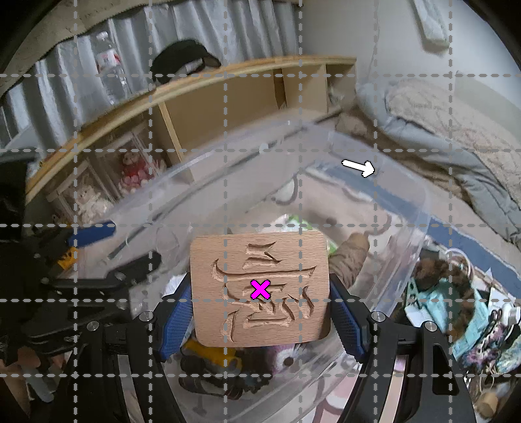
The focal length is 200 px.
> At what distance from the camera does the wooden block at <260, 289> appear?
9.9 cm
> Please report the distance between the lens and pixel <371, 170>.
25.3 cm
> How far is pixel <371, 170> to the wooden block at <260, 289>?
24.8 cm
